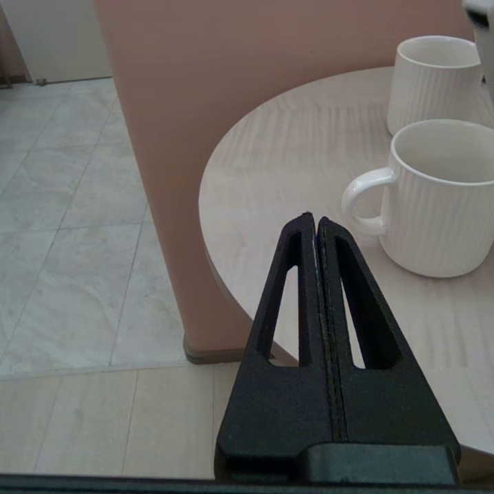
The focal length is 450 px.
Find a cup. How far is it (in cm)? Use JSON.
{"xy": [429, 235], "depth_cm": 31.7}
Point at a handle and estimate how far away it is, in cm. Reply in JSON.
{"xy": [380, 177], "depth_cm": 31.7}
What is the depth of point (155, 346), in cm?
111.2
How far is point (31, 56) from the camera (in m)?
2.25
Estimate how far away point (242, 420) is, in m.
0.07
